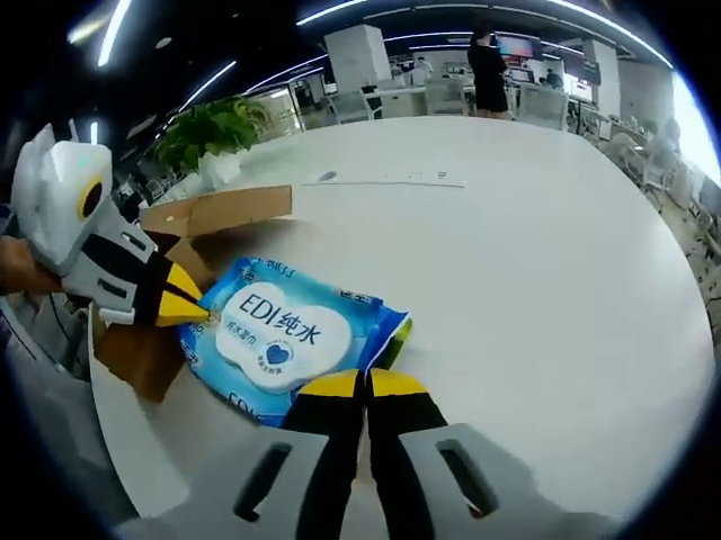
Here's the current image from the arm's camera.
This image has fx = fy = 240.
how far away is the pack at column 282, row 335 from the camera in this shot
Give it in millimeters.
It's 143 millimeters away.

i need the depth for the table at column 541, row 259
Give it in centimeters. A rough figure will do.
That's 18 centimeters.

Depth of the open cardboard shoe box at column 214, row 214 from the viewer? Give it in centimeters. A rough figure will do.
Somewhere near 20 centimeters.

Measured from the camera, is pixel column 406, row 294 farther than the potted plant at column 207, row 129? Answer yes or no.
no

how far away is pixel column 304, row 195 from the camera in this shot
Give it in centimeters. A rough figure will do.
39 centimeters or so.

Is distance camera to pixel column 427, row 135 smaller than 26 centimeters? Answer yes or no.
no

